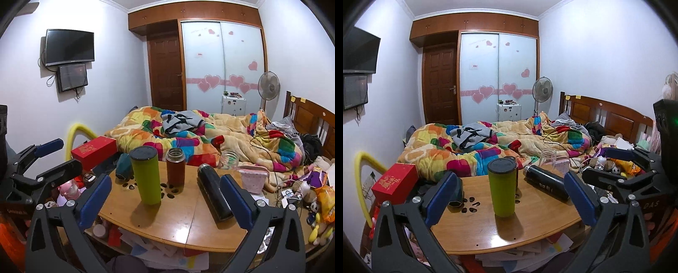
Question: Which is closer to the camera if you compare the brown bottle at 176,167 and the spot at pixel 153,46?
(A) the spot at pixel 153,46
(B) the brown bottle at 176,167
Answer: B

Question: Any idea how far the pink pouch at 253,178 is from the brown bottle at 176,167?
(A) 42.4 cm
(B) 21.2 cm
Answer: A

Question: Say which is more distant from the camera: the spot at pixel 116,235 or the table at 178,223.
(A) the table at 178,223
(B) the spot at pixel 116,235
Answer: B

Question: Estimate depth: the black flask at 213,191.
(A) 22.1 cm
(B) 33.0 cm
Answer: B

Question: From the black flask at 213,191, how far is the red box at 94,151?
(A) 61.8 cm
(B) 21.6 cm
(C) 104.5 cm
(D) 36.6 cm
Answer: A

